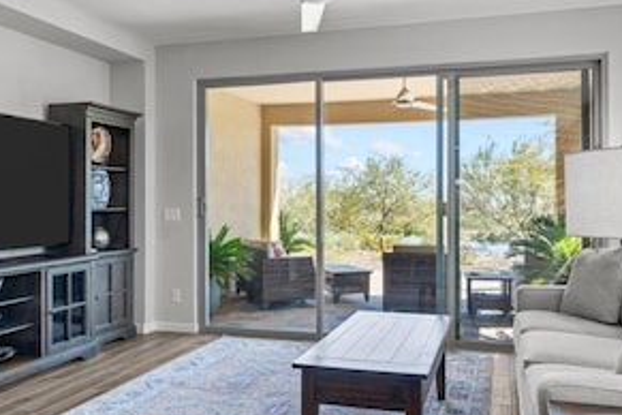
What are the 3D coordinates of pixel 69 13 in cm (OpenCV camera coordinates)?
(-176, -141, 467)

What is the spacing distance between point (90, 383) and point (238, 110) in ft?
9.12

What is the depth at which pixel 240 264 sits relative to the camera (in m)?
5.73

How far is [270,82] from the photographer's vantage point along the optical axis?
18.0ft

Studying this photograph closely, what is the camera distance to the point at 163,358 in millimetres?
4694

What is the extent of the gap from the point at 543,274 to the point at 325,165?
201 cm

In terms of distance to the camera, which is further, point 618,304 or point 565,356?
point 618,304

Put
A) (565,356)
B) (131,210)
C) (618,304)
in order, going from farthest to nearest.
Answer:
(131,210) > (618,304) > (565,356)

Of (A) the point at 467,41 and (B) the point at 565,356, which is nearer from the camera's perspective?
(B) the point at 565,356

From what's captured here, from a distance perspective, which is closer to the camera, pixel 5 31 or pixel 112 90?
pixel 5 31

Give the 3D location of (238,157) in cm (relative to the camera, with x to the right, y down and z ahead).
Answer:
(-66, -46, 579)

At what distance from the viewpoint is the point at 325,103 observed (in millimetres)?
5410

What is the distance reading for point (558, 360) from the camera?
2.61 m

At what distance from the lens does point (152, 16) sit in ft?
16.1

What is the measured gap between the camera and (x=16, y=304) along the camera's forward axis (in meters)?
4.33

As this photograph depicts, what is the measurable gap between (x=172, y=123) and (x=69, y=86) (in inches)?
35.3

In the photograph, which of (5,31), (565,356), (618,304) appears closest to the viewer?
(565,356)

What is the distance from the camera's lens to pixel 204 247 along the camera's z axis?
18.7 ft

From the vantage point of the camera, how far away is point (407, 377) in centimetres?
248

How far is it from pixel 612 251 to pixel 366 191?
214 cm

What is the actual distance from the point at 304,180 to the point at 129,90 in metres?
1.81

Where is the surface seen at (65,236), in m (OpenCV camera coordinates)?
(-1.85, 0.22, 4.82)

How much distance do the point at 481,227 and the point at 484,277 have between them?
1.34 feet
